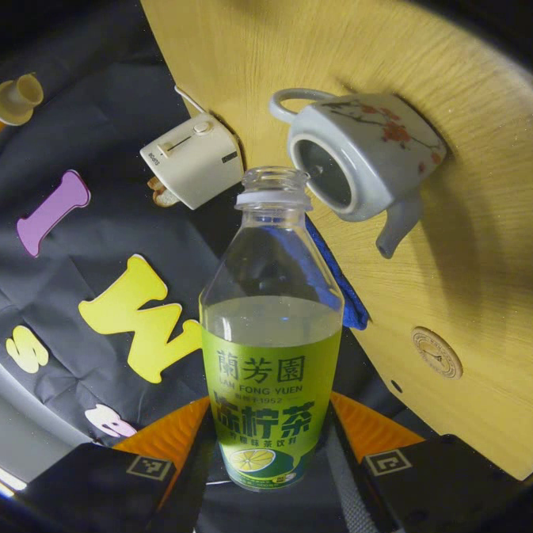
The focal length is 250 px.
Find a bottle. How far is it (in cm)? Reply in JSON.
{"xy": [270, 299], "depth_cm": 8.8}
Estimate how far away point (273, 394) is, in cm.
9.0
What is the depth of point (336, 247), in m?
0.385
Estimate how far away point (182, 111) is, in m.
0.437
